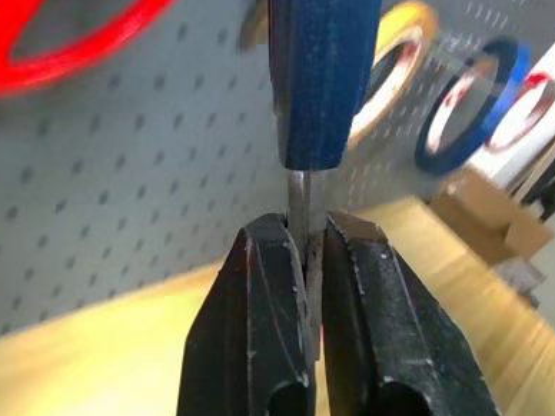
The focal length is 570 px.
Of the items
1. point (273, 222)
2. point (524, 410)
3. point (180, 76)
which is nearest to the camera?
point (273, 222)

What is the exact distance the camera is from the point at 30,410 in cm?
28.6

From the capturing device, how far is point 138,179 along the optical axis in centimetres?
30.6

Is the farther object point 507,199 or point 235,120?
point 507,199

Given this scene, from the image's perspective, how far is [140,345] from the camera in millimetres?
349

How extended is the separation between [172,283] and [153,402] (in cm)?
10.1

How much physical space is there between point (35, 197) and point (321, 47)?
0.716ft

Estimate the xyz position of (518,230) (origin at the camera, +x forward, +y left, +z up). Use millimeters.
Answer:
(1234, -517, -49)

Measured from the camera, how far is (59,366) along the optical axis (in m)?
0.310

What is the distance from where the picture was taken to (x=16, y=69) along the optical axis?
0.150 meters

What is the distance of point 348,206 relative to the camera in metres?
0.593

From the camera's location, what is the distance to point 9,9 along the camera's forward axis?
13.4cm

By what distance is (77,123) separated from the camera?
0.789 feet

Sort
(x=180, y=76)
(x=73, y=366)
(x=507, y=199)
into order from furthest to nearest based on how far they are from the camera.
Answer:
(x=507, y=199)
(x=73, y=366)
(x=180, y=76)

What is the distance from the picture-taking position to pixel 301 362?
2.61 inches

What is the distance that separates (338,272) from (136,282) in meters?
0.320

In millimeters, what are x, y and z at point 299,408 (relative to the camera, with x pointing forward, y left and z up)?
(66, -2, -23)

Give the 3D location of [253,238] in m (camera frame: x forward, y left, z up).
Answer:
(0.089, 0.004, -0.005)

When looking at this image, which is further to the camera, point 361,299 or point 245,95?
point 245,95

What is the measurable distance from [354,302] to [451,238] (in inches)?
25.48

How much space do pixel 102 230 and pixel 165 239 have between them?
6.3cm

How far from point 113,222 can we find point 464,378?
0.909 feet

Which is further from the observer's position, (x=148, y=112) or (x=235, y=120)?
(x=235, y=120)
